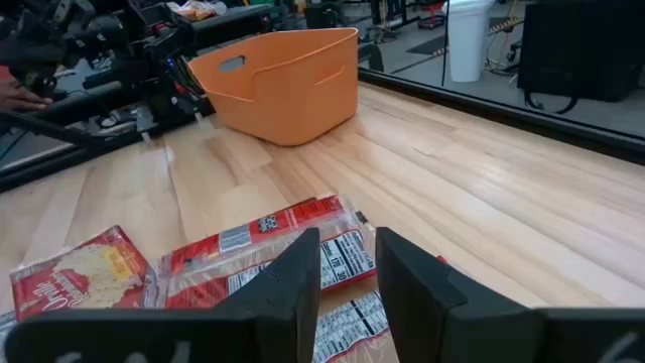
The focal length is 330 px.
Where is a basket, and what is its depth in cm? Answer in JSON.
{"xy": [278, 80], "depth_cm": 41.6}
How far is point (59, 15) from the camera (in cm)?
42.3
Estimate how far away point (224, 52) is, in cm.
61.2
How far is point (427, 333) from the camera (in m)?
0.066
